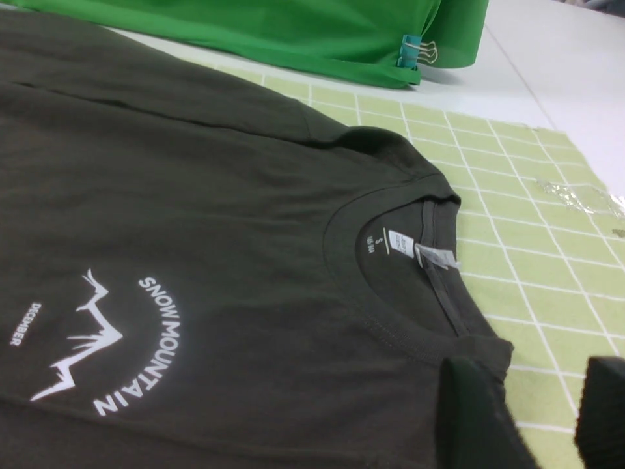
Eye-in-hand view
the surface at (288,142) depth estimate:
0.477 m
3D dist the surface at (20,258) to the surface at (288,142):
0.228 m
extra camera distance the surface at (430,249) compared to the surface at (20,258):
0.072 m
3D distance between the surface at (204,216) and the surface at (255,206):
0.038 m
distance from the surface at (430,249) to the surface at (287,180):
0.115 m
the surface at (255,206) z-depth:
0.396 m
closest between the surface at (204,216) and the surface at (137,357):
the surface at (137,357)
